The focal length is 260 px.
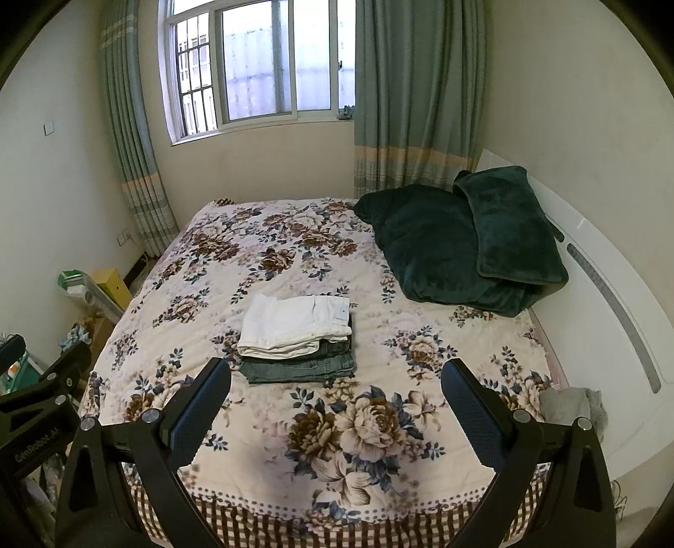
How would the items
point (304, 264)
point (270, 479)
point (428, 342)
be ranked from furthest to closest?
point (304, 264)
point (428, 342)
point (270, 479)

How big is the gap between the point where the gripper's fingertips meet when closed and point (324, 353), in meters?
0.561

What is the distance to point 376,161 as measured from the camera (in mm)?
1499

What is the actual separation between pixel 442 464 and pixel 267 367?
1.777 ft

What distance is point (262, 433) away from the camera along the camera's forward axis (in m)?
0.581

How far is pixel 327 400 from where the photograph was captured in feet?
2.178

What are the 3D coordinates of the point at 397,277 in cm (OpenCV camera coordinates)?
(25.0, -3.8, 100.2)

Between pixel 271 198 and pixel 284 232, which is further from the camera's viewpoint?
pixel 271 198

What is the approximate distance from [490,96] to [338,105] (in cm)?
103.2

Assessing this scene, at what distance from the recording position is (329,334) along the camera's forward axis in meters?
0.656

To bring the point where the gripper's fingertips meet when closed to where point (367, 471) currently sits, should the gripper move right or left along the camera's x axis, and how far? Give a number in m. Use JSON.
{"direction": "right", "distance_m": 0.082}

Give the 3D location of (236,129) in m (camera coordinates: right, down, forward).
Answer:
(-0.669, -1.080, 1.441)

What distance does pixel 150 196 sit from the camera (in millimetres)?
1596

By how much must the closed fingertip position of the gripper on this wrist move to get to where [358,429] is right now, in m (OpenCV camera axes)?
(0.063, 0.331, 0.469)

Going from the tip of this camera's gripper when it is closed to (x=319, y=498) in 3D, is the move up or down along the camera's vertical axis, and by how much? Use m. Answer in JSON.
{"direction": "down", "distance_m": 0.460}

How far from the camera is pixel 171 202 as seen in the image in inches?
69.79

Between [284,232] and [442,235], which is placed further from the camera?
[284,232]

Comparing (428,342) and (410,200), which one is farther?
(410,200)

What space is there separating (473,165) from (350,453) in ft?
5.833

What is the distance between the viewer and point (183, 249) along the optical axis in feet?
4.017

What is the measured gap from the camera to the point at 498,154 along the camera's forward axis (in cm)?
116.4

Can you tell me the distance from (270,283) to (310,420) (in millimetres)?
568

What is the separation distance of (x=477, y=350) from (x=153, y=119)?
241.5 cm

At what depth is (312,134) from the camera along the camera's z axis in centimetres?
145.9

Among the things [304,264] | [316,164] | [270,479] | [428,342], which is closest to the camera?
[270,479]

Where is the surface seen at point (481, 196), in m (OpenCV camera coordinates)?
(0.642, -0.396, 0.945)

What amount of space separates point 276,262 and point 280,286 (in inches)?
5.97
